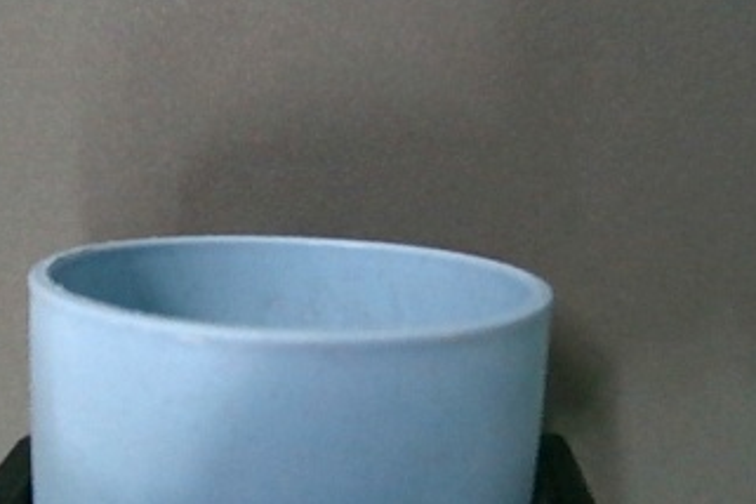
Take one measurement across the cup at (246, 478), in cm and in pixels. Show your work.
True span ≈ 7.0 cm
Endpoints: (34, 478), (531, 478)
Span in pixels = 531 - 34 = 497 px
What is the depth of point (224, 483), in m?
0.111
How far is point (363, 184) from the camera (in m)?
0.176
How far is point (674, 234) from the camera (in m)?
0.171
